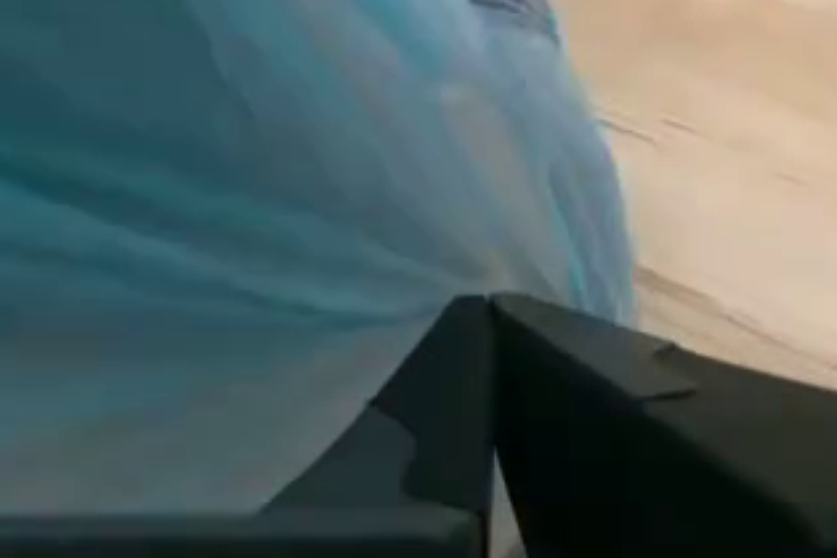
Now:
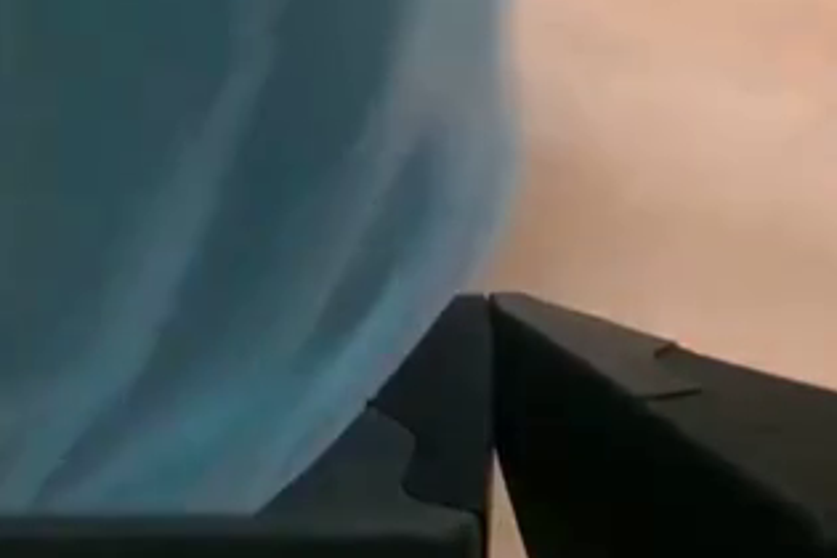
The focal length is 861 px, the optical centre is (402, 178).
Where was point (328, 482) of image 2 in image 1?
on the gripper
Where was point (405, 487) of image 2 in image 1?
on the gripper
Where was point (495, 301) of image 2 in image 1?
on the gripper
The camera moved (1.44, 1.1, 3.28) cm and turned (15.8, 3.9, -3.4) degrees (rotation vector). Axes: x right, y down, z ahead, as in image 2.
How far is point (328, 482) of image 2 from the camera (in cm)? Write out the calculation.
Same point in image 1: it moves with the camera, so can't triangulate
Depth by eye ≈ 6.2 cm
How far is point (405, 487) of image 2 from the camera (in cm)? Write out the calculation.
Same point in image 1: it moves with the camera, so can't triangulate
Depth by eye ≈ 6.1 cm
